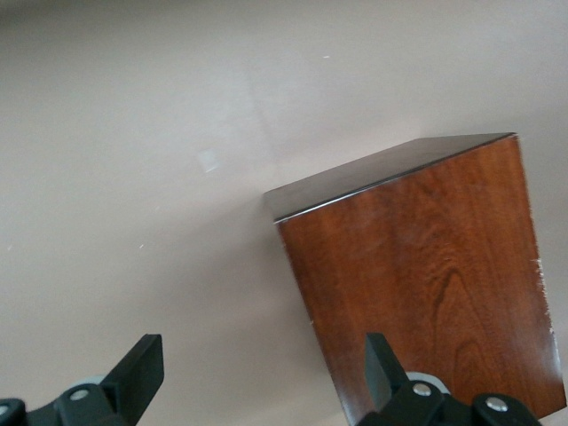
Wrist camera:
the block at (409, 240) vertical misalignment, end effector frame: Up 2.3 cm.
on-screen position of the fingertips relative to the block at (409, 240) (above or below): Below.
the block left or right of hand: Right.
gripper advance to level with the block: 18.5 cm.
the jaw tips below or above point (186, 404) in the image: Above.
